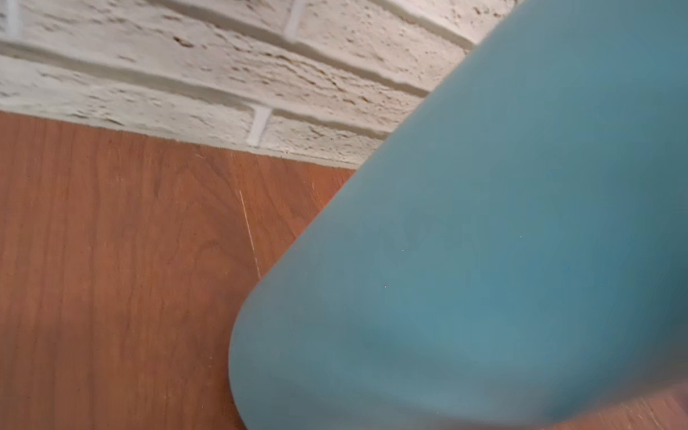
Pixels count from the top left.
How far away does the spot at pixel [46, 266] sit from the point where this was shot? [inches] 7.1
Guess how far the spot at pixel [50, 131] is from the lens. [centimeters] 22.7
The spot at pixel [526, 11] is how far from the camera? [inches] 2.7
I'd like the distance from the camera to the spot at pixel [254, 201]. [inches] 10.3
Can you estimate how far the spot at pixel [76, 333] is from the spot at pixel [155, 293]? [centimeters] 3.4
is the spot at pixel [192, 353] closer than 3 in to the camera No
